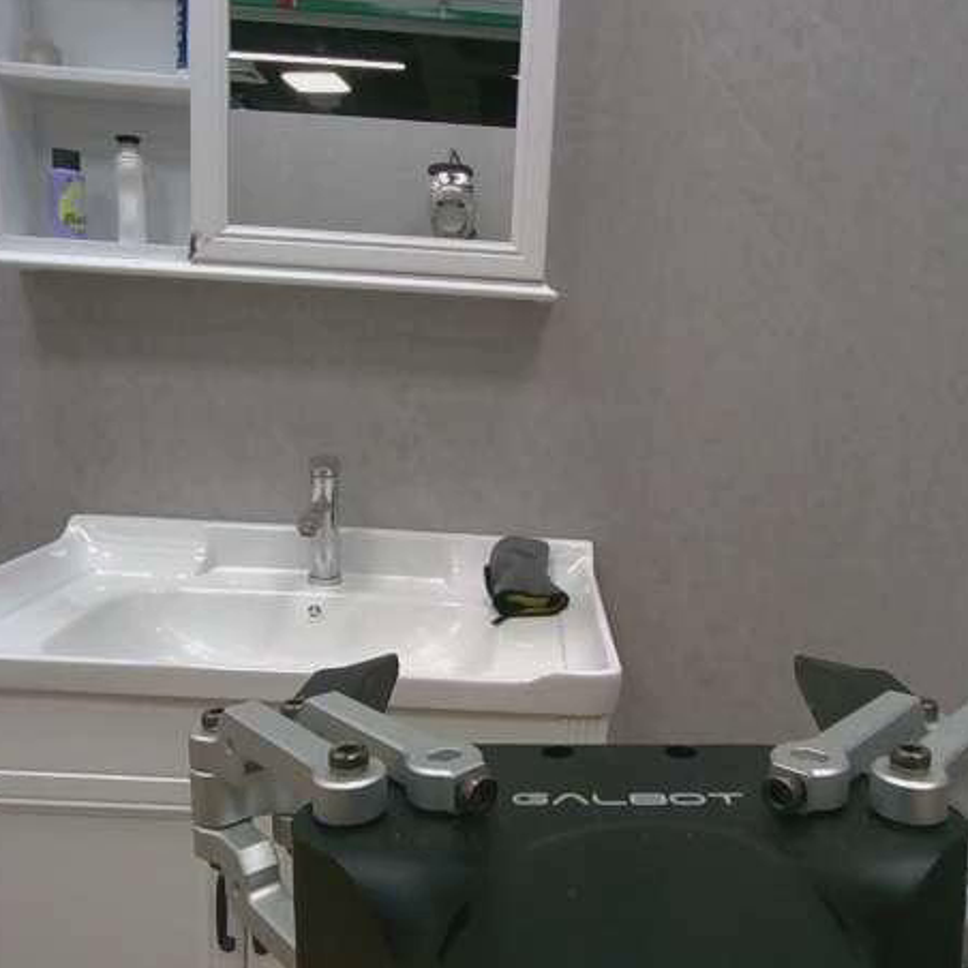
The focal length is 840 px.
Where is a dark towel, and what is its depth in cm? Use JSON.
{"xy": [521, 577], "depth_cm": 114.1}
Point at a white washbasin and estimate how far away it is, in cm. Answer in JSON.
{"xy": [11, 630], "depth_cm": 96.0}
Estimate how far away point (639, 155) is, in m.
1.171
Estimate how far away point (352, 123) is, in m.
1.093
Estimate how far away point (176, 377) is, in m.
1.209
